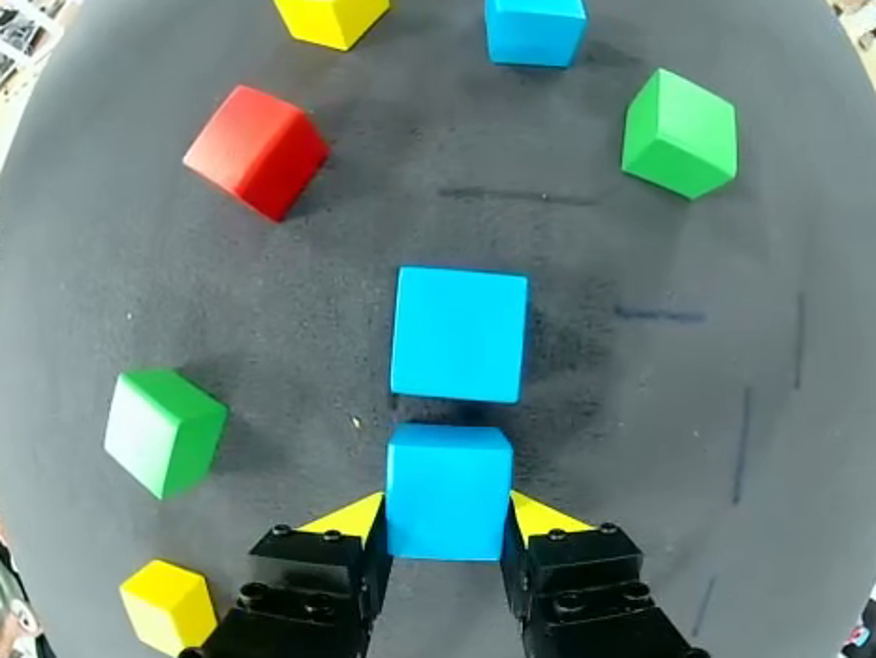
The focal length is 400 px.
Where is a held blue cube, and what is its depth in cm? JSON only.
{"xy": [450, 485], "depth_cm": 8.6}
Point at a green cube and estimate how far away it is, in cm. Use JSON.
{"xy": [168, 433], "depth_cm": 9.0}
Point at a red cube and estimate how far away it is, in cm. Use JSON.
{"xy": [256, 149], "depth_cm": 8.9}
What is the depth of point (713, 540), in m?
0.122
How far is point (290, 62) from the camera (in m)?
0.116
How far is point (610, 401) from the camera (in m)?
0.120
